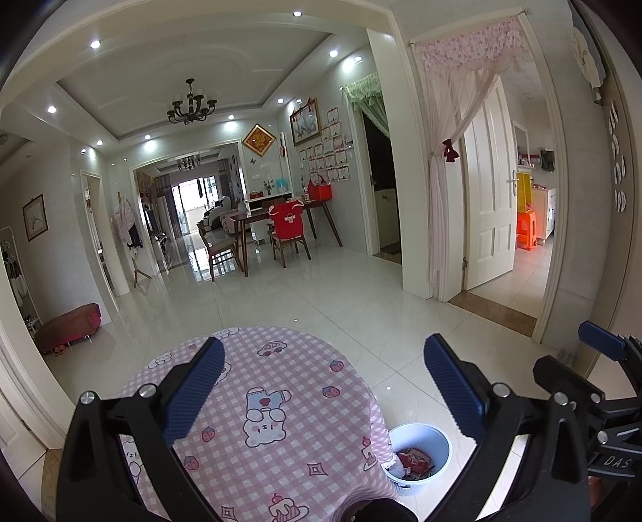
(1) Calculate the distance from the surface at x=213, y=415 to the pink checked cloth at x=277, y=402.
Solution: Approximately 0.12 metres
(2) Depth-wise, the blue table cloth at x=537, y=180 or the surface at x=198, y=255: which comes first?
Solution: The camera can't see the blue table cloth from here.
